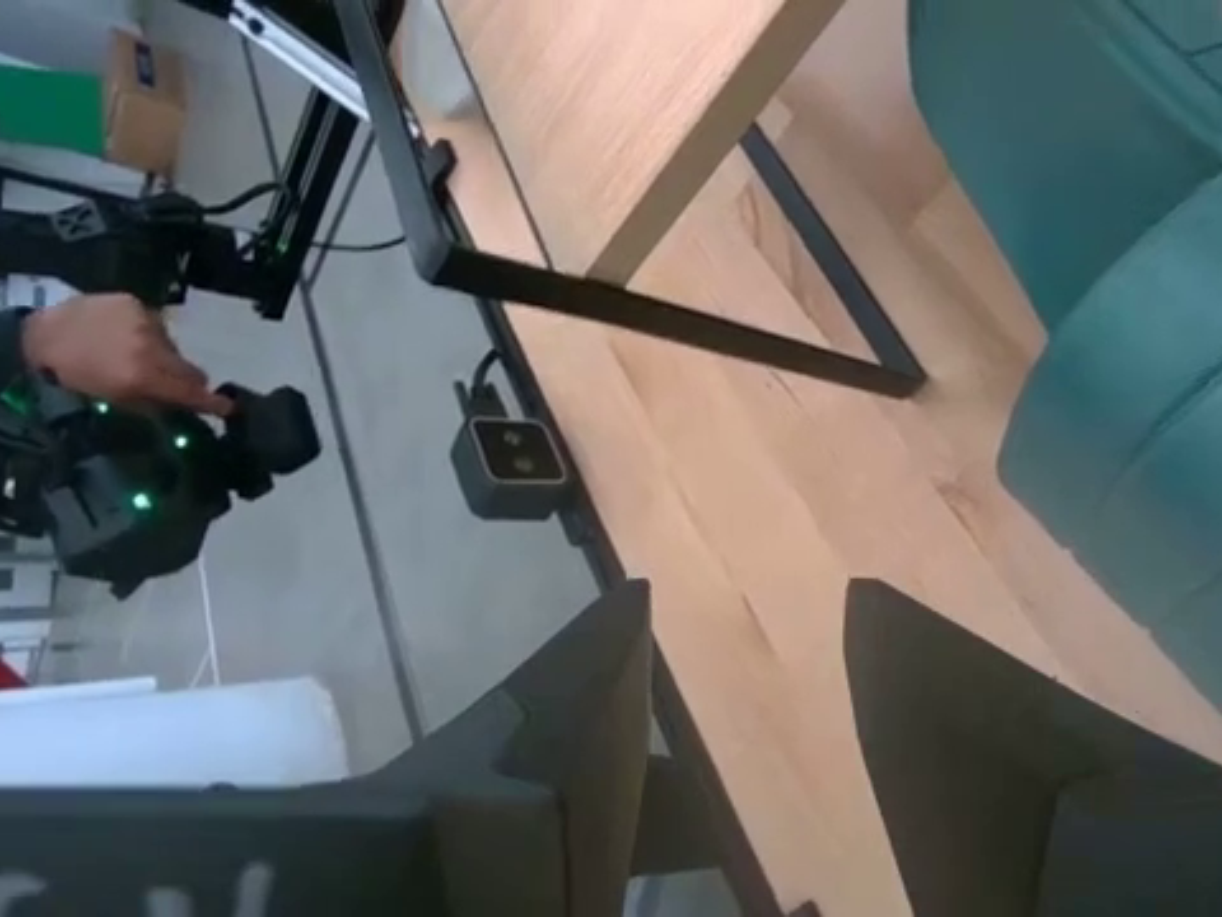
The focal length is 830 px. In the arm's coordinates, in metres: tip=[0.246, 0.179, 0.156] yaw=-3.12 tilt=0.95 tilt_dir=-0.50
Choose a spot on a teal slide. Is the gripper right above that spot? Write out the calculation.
Teal slide: pixel (1197, 383)
Where the gripper would land: (1109, 574)
Offset right in the image ≈ 0.031 m
Offset up in the image ≈ 0.033 m
Image right, in the arm's axes = (cos(yaw), sin(yaw)) = (cos(-3.12), sin(-3.12)) = (-1.000, -0.022)
Image up, in the arm's axes = (-sin(yaw), cos(yaw)) = (0.022, -1.000)
Move = offset right × image right + offset up × image up = 0.031 × (-1.000, -0.022) + 0.033 × (0.022, -1.000) = (-0.030, -0.034) m
Goal = tip + move = (0.246, 0.179) + (-0.030, -0.034) = (0.216, 0.145) m
Length of the move = √((-0.030)² + (-0.034)²) = 0.045 m
Lined up (within 0.02 m)? 0.045 ≥ 0.02, so no
